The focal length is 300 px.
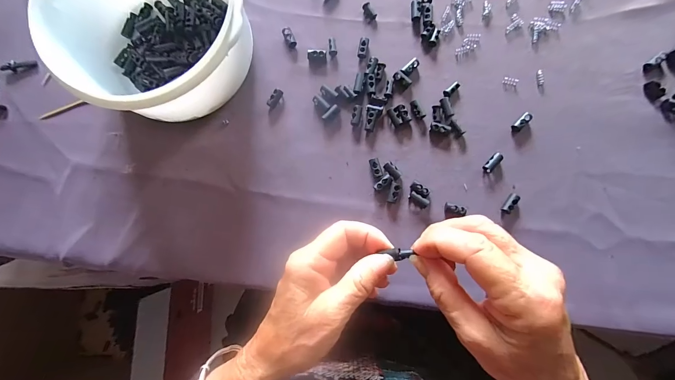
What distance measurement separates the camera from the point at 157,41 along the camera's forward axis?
0.287m

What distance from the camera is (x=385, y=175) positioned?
279mm

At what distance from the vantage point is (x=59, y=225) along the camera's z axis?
287 mm

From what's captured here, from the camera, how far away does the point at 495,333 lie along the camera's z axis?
168 millimetres

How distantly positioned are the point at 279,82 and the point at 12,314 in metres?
0.786

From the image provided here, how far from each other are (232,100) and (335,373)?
0.281 m

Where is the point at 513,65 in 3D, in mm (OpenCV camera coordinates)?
(168, -119, 286)

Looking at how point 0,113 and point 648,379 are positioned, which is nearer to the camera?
point 0,113

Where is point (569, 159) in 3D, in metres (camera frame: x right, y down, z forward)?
(0.213, -0.028, 0.275)

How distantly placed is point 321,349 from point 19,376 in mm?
844

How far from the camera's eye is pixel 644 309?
255 mm

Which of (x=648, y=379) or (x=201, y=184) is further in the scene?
(x=648, y=379)

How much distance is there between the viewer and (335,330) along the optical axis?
0.196 m

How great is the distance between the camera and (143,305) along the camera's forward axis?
0.494 metres

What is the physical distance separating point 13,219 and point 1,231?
0.016 meters

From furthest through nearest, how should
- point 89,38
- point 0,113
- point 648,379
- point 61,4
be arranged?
point 648,379 → point 0,113 → point 89,38 → point 61,4

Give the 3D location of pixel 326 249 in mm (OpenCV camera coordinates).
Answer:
(-7, 41, 208)

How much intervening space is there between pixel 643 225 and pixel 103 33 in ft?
1.709

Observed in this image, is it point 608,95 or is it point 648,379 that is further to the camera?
point 648,379

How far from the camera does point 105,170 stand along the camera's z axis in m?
0.292

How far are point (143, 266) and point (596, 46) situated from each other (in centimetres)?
47.1

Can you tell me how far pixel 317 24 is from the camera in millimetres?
299

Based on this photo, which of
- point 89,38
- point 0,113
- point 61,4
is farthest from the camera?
point 0,113
